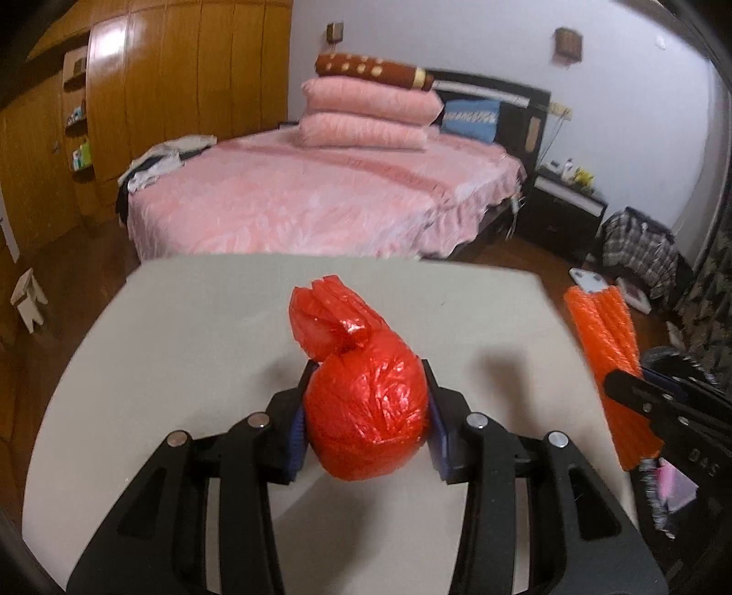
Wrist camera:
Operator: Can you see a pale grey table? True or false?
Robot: true
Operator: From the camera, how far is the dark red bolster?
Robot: 35.8 inches
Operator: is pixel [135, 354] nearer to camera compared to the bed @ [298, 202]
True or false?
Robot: true
